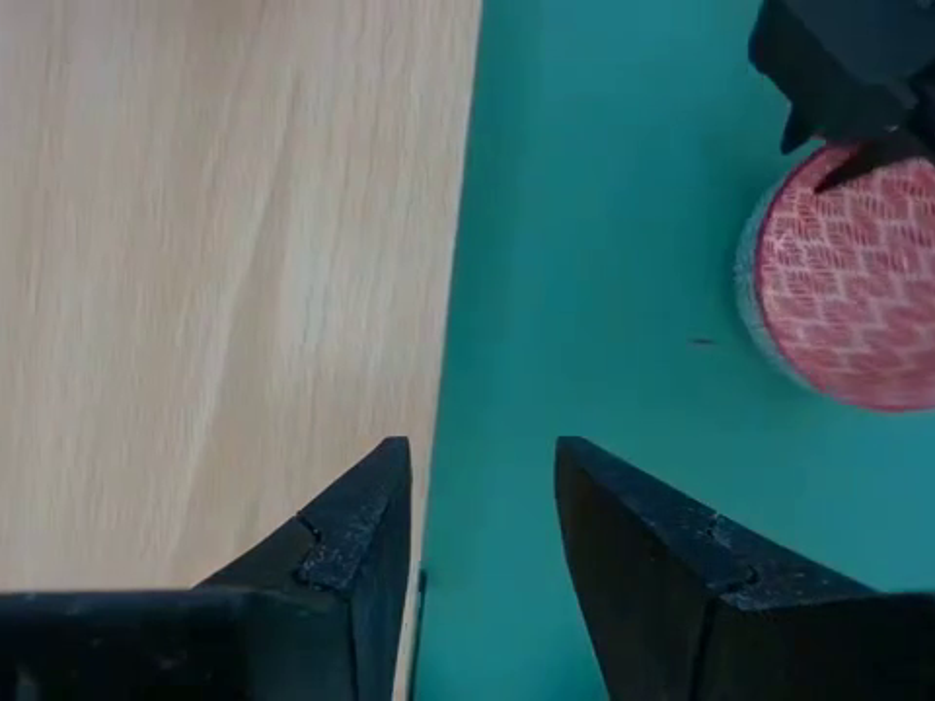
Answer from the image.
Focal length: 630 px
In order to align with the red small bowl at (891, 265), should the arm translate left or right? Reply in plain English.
Right!
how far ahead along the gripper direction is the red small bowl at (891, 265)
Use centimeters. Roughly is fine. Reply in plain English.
Something like 17 cm.
